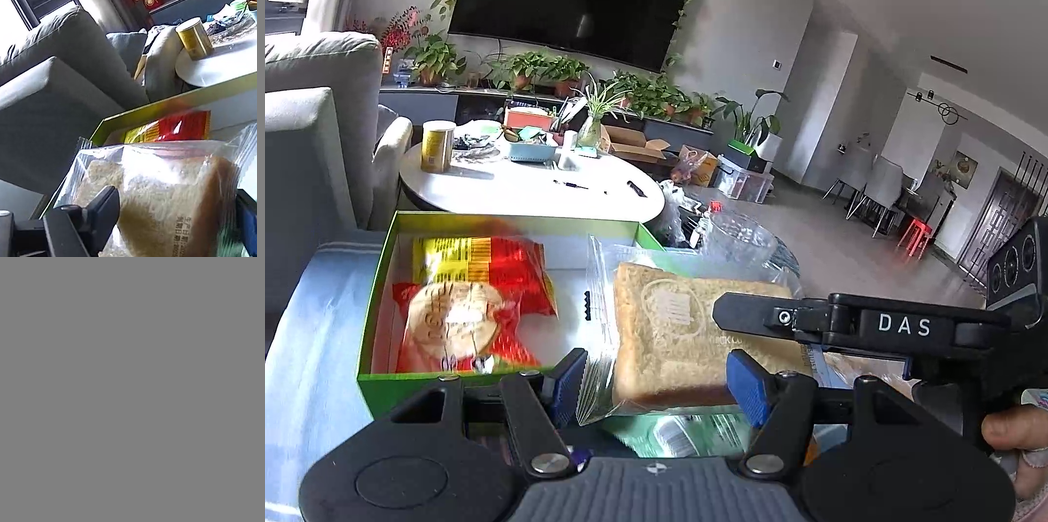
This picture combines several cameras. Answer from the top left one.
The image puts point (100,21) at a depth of 90.5 in.
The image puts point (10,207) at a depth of 51.8 in.
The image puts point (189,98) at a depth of 15.5 in.
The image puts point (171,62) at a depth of 39.0 in.
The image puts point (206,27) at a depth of 41.9 in.
